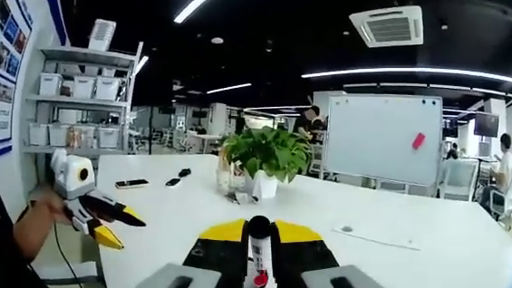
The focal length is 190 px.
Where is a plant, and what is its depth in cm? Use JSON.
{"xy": [275, 151], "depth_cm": 70.1}
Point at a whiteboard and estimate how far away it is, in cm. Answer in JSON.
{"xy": [374, 129], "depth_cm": 115.2}
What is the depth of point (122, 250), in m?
0.293
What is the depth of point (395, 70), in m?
2.973
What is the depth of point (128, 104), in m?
1.821
